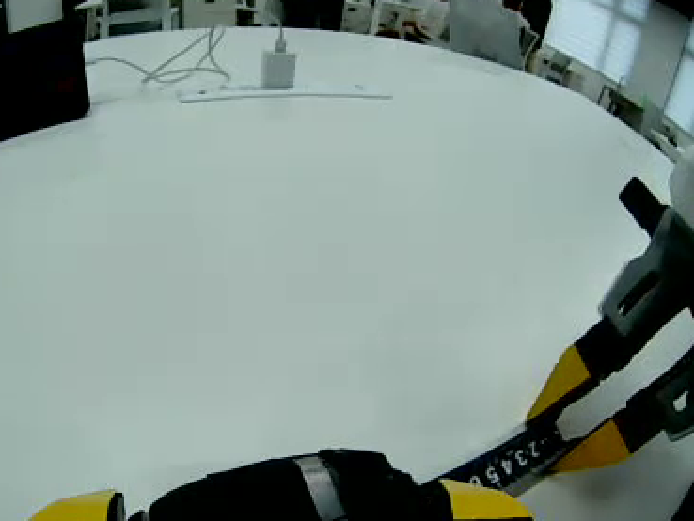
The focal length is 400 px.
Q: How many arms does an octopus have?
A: Eight
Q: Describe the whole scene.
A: A large white table fills most of the view and is mostly empty, with a white cable and a small white block near its far side. A dark boxy object stands at the left, and parts with yellow tips show along the bottom and right. Behind the table is a room with furniture and bright windows.
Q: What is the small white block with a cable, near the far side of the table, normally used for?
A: Powering or charging devices
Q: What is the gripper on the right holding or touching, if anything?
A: Its yellow-tipped fingers are at a dark strip marked with white numbers.
Q: how far away is the surface at column 538, row 397 from the tape measure @ column 510, row 461
No need to be exact.
A: 4 cm.
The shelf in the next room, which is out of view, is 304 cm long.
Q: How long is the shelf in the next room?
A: The shelf in the next room is 304 cm long.
